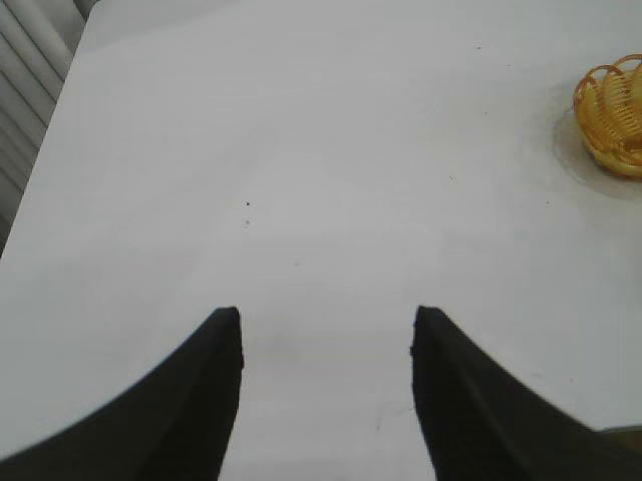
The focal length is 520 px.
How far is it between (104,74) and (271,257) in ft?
0.99

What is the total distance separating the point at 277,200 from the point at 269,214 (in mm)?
15

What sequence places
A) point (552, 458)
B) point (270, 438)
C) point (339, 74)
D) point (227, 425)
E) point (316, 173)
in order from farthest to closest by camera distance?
point (339, 74), point (316, 173), point (270, 438), point (227, 425), point (552, 458)

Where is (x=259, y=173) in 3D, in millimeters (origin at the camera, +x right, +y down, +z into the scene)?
(-60, -47, 456)

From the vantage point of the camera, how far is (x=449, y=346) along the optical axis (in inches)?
3.93

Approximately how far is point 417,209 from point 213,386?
1.122ft

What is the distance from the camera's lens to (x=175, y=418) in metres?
0.07

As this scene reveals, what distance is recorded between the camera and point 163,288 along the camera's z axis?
0.40m

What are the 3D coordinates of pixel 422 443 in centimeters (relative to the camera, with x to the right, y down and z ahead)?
(5.9, 13.4, 32.3)

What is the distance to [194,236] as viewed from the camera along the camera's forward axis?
422 millimetres

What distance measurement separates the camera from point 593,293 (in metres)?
0.37

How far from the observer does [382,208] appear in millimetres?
425

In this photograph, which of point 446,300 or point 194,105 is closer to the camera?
point 446,300

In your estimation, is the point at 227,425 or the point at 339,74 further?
the point at 339,74

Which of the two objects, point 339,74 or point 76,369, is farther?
point 339,74

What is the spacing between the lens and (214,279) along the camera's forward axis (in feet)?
1.31

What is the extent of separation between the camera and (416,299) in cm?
37.7

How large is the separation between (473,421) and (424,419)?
33mm

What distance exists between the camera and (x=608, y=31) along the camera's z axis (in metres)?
0.53

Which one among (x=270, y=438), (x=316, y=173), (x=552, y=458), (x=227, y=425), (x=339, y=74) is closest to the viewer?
(x=552, y=458)

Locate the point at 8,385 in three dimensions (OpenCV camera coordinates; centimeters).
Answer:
(-22.1, 11.0, 36.3)

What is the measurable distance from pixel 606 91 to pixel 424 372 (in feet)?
1.32

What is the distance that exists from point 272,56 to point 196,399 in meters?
0.51
